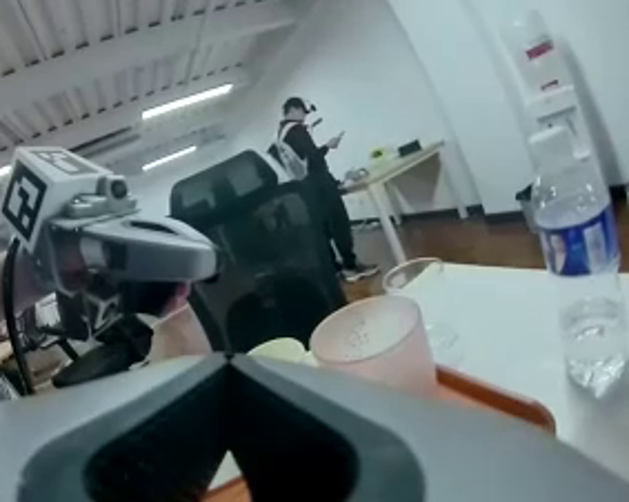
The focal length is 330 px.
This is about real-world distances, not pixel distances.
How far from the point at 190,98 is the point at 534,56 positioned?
11.263 ft

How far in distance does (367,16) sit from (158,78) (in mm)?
2692

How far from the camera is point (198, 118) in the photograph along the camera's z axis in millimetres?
4467

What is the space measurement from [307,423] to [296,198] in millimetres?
951

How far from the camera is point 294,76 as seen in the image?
3827 millimetres

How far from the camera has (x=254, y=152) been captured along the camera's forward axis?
3.263 feet

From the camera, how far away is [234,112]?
4.662 meters

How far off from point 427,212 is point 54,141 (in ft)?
15.086

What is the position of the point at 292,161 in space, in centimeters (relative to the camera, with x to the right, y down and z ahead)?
(-16.0, -69.9, 255.5)

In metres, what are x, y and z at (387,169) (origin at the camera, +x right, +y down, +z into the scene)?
(0.611, -0.645, 2.714)

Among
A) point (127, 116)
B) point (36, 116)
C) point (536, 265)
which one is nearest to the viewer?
point (536, 265)

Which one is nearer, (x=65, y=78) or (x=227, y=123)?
(x=65, y=78)

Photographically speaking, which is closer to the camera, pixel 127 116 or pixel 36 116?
pixel 36 116

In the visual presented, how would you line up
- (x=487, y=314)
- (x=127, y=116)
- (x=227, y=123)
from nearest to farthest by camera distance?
(x=487, y=314), (x=127, y=116), (x=227, y=123)

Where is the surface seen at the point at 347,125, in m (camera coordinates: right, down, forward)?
(0.409, -1.385, 3.621)

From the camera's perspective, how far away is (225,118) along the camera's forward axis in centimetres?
465.2

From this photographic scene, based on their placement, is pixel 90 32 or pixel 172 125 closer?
pixel 90 32

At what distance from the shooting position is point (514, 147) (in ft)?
7.351

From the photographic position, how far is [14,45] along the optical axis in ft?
5.380

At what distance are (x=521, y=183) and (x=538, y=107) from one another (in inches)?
26.06

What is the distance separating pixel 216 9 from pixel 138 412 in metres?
3.747

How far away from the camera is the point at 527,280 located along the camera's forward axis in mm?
482

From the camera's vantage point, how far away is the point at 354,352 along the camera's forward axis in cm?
26.4
